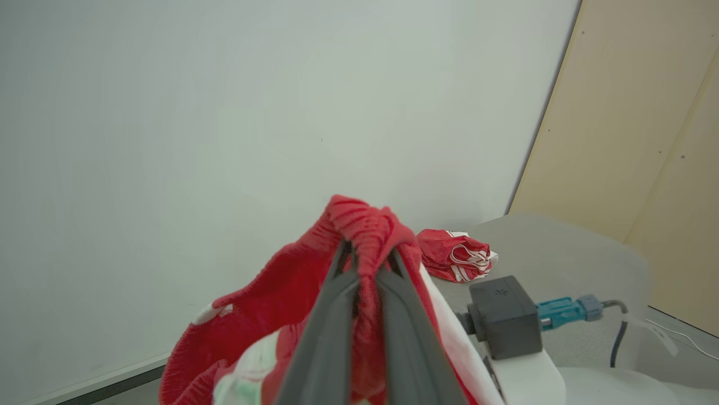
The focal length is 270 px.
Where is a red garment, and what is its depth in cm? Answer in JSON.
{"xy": [458, 262], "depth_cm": 62.4}
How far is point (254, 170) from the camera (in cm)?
64.3
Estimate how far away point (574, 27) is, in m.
1.413
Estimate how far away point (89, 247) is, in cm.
48.8
